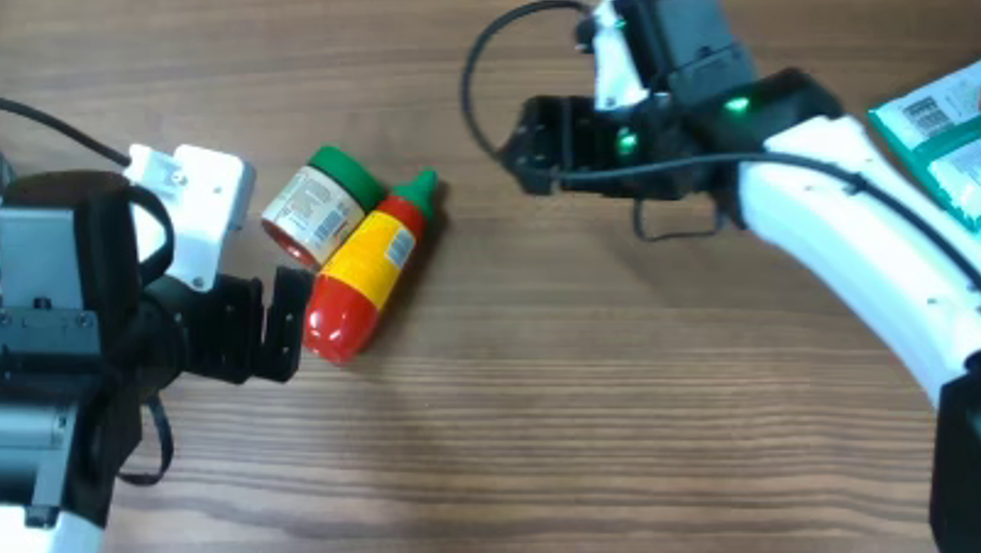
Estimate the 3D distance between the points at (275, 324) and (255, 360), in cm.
2.5
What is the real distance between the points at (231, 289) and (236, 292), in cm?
0.3
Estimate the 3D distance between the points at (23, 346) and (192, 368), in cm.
14.0
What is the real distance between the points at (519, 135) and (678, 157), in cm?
19.1
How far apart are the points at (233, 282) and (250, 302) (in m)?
0.015
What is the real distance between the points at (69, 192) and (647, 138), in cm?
35.2
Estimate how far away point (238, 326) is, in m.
0.638
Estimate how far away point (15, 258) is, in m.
0.508
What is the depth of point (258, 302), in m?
0.636
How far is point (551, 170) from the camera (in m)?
0.768
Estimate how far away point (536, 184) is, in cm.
76.2
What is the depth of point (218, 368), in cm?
64.9
